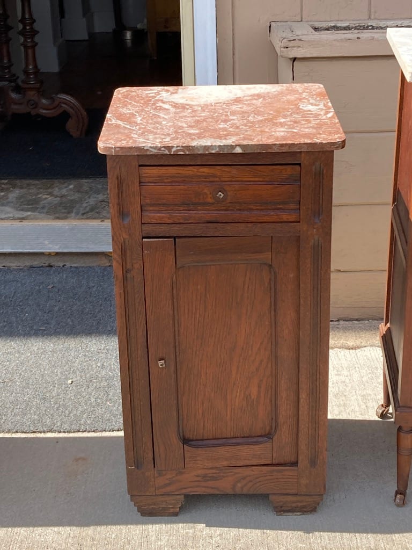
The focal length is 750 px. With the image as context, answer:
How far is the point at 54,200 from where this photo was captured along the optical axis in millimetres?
3660

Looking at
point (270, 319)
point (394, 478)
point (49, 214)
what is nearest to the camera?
point (270, 319)

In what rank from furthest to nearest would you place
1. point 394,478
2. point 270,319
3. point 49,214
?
point 49,214
point 394,478
point 270,319

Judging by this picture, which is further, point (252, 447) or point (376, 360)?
point (376, 360)

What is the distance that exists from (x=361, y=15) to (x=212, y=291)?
1.48 meters

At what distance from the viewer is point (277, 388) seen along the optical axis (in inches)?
71.1

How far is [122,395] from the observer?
5.98ft

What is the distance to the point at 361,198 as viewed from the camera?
8.82 feet

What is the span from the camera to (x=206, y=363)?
5.86 feet

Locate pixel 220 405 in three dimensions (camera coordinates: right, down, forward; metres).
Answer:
(0.04, 0.32, 1.83)

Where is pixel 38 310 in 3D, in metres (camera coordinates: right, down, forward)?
(-0.66, 0.14, 2.94)

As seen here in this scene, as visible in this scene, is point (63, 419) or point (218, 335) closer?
point (218, 335)

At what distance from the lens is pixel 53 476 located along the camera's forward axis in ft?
6.87

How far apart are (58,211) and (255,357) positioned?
2016 mm

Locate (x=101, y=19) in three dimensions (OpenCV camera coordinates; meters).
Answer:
(-1.14, -2.80, 8.19)

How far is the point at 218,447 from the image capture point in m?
1.85

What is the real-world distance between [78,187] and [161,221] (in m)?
2.27

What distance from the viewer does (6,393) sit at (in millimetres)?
2447

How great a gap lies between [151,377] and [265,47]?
4.73ft

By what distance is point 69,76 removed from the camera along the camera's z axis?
245 inches

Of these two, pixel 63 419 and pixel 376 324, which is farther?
pixel 376 324

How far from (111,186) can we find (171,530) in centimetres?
89

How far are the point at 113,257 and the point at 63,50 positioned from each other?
17.9ft
